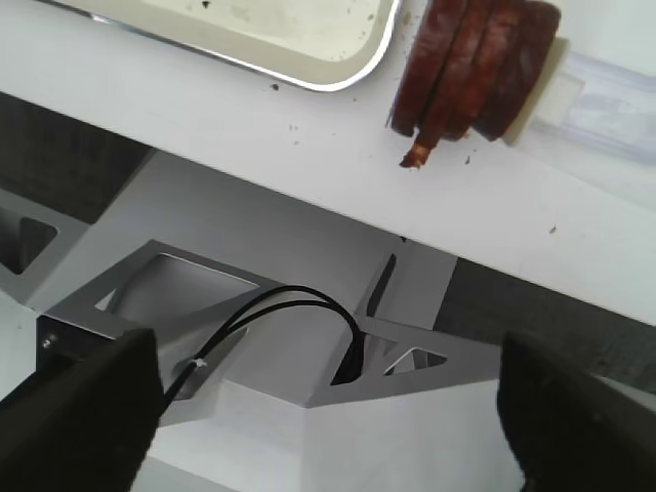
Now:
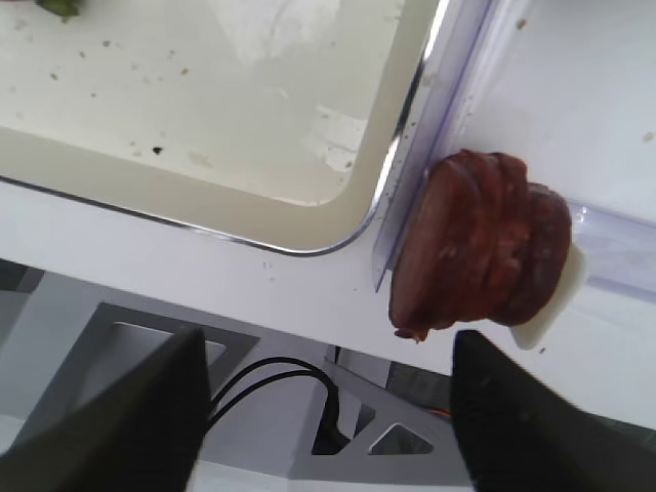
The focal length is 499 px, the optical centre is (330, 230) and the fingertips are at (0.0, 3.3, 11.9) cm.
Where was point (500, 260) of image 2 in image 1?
[489, 39]
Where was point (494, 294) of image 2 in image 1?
[484, 76]
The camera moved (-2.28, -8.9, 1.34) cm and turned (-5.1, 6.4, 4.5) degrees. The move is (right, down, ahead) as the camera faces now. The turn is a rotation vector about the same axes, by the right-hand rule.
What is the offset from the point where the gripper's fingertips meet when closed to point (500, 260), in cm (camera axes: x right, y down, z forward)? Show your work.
Same point in image 1: (489, 39)
Lens distortion: small
Without the rotation = (489, 39) rotated by (5.1, -6.4, -4.5) degrees = (417, -18)
Parallax in y = -18 - 260 = -278 px
Pixels from centre = -18 - 230 = -248 px
Depth = (focal length * move down - pixels from centre * move ahead) / parallax = (499 * (-8.9) - (-248) * 1.34) / (-278) = (-4441.1 - (-332.32)) / (-278) = -4108.78 / (-278) = 14.8 cm
Right of the camera = (x - centre x) * depth / focal length = (500 - 330) * 14.8 / 499 = 5.0 cm
Down from the camera = (y - centre y) * depth / focal length = (260 - 230) * 14.8 / 499 = 0.9 cm
Offset = (right, down, depth) - fingertips = (5.0, 0.9, 14.8) - (0.0, 3.3, 11.9) = (5.0, -2.4, 2.9) cm
Between the fingers? no
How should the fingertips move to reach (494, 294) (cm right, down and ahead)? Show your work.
Same point in image 1: (484, 76)
Lens distortion: small
Without the rotation = (484, 76) rotated by (5.1, -6.4, -4.5) degrees = (415, 21)
Parallax in y = 21 - 294 = -273 px
Pixels from centre = 21 - 230 = -209 px
Depth = (focal length * move down - pixels from centre * move ahead) / parallax = (499 * (-8.9) - (-209) * 1.34) / (-273) = (-4441.1 - (-280.06)) / (-273) = -4161.04 / (-273) = 15.2 cm
Right of the camera = (x - centre x) * depth / focal length = (494 - 330) * 15.2 / 499 = 5.0 cm
Down from the camera = (y - centre y) * depth / focal length = (294 - 230) * 15.2 / 499 = 1.9 cm
Offset = (right, down, depth) - fingertips = (5.0, 1.9, 15.2) - (0.0, 3.3, 11.9) = (5.0, -1.4, 3.3) cm
Between the fingers? no
